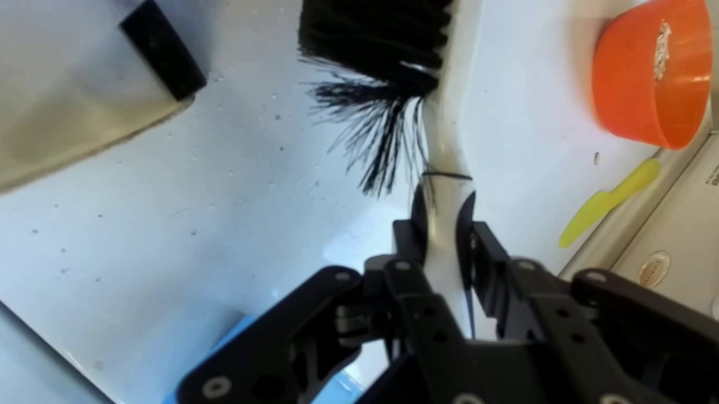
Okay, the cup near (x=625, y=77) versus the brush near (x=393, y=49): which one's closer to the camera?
the brush

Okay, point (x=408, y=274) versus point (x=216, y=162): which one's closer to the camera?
point (x=408, y=274)

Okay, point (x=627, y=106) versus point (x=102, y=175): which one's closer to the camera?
point (x=102, y=175)

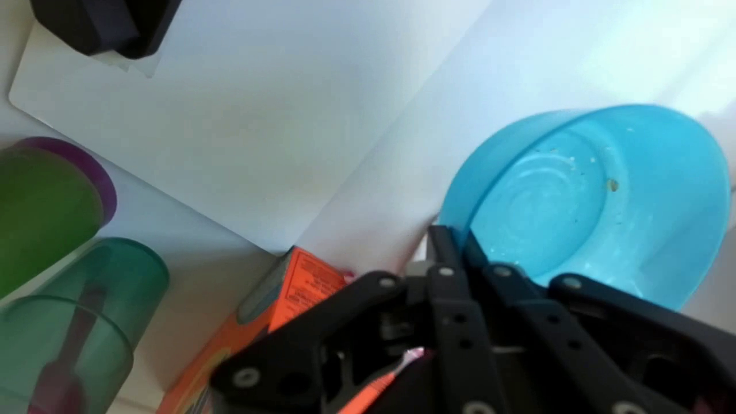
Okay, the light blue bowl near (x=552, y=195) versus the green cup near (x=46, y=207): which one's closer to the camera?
the light blue bowl

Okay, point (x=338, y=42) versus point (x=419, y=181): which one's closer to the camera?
point (x=338, y=42)

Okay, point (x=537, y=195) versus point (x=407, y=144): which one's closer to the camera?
point (x=537, y=195)

